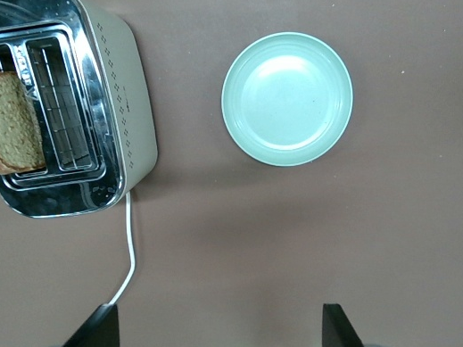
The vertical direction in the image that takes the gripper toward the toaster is up.
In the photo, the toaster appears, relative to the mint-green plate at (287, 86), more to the left.
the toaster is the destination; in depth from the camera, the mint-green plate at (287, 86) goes closer
